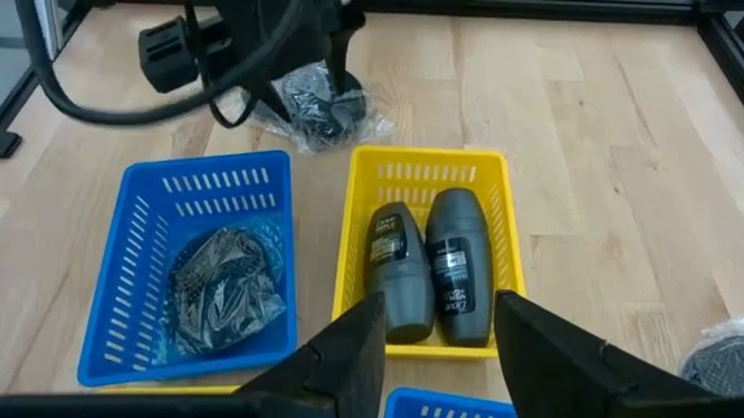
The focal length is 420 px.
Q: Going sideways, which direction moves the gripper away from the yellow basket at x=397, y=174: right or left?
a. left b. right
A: b
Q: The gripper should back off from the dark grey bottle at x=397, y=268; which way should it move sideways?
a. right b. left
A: a
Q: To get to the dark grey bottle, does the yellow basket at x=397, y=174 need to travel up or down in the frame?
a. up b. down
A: b
